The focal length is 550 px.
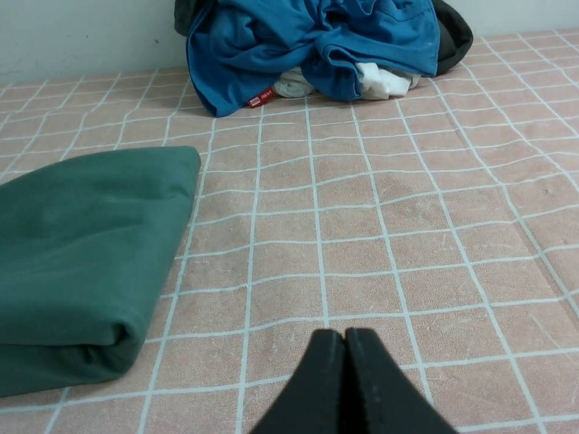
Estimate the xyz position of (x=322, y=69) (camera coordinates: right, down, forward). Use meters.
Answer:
(0.035, -0.155, 0.573)

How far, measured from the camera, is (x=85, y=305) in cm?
28.0

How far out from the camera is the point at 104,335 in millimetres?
275

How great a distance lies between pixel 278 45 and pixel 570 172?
305 mm

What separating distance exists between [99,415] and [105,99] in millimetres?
468

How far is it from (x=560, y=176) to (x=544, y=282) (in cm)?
13.3

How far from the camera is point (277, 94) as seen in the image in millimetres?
617

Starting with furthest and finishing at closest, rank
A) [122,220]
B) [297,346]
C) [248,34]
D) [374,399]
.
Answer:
[248,34]
[122,220]
[297,346]
[374,399]

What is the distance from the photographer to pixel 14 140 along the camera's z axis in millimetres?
597

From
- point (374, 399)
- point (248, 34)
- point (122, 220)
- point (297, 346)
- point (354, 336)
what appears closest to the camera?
point (374, 399)

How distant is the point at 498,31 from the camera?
2.379ft

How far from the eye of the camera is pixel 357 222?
0.402 meters

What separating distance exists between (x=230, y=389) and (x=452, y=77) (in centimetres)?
46.6

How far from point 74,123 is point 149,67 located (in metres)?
0.178

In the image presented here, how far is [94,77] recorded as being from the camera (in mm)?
744

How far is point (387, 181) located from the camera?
445mm

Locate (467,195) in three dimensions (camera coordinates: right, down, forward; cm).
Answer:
(13.8, -1.7, 41.5)

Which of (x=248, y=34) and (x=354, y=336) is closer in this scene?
(x=354, y=336)

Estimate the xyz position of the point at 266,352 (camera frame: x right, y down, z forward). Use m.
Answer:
(-0.013, 0.076, 0.307)

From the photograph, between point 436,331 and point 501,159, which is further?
point 501,159

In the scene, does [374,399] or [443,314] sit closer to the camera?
[374,399]

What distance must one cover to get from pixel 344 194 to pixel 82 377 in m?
0.231

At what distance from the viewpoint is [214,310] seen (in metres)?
0.341
